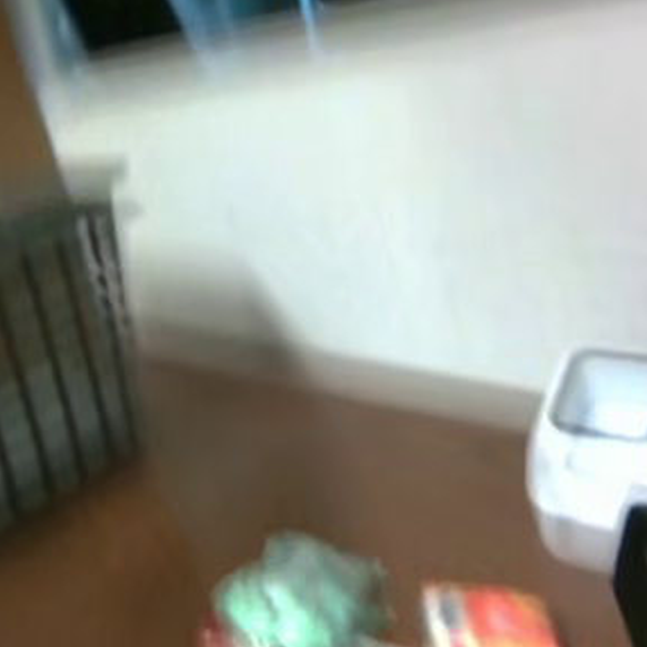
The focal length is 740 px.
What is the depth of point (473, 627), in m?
0.422
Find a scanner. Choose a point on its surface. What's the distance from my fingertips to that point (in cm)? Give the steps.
Where the fingertips would meet: at (224, 578), depth ≈ 9.5 cm
Scanner: at (611, 451), depth ≈ 50.4 cm
Ahead = object depth − fingertip depth = 50.4 − 9.5 = 40.9 cm
Right of the fingertips ≈ 26.7 cm
Down from the fingertips ≈ 6.3 cm
Distance = √(ahead² + right² + down²) = √(40.9² + 26.7² + 6.3²) = 49.2 cm
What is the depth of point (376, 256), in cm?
76.9
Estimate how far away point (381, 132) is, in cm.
71.1
